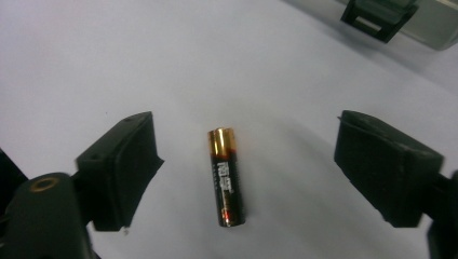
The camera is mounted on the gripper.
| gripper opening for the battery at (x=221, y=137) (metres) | 0.013 |
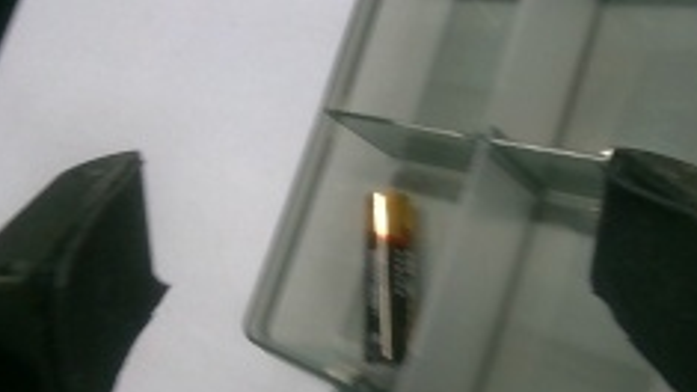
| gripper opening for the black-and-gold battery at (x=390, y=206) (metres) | 0.014 |
